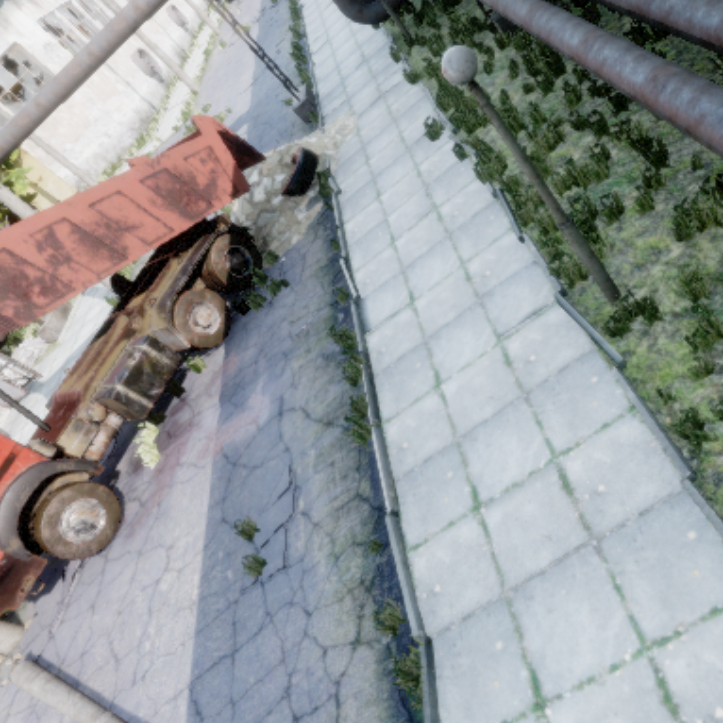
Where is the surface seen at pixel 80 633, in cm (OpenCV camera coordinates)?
(-435, 428, 1065)

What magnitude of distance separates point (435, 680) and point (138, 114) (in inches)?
1658

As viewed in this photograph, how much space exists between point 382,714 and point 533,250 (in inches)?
226

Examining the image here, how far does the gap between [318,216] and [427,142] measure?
10.1ft

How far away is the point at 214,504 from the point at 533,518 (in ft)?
19.1

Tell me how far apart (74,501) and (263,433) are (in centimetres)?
356

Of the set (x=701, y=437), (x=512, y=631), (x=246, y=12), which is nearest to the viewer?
(x=701, y=437)

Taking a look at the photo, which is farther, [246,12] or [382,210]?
[246,12]

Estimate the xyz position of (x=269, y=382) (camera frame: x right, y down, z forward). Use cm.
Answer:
(-157, 34, 1124)

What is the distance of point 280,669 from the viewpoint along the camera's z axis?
7.25 m

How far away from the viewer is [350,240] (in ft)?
40.6

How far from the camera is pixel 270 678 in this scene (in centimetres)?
727

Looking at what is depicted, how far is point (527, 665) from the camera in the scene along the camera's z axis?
5261mm

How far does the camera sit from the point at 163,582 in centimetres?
987

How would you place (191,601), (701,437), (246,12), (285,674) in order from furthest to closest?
(246,12) → (191,601) → (285,674) → (701,437)

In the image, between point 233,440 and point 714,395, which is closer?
point 714,395

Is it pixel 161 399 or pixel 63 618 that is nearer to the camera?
pixel 63 618

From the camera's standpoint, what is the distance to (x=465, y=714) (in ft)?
17.8

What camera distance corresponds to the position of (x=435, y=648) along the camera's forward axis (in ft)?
19.7

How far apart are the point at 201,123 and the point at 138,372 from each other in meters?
5.51

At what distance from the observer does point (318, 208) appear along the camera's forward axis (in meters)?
14.3

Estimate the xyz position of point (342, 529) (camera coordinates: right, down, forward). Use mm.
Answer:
(-176, 2079, 7811)

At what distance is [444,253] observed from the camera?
9763 mm
